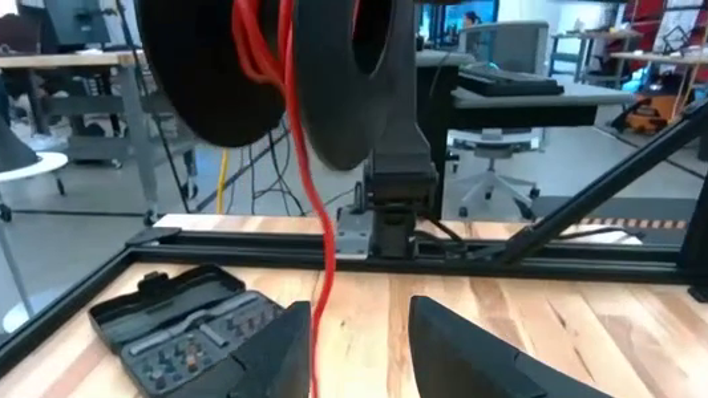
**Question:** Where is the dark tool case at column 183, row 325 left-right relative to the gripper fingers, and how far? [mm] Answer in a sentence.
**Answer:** The off-center distance of the dark tool case at column 183, row 325 from the gripper centerline is 156 mm to the left.

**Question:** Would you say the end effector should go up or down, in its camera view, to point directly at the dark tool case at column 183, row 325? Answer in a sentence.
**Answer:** From the wrist cam's viewpoint, getting the tool on the dark tool case at column 183, row 325 means going down.

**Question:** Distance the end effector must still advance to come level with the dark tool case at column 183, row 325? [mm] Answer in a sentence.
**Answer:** The fingertips would come level with the dark tool case at column 183, row 325 after a forward move of 285 mm.

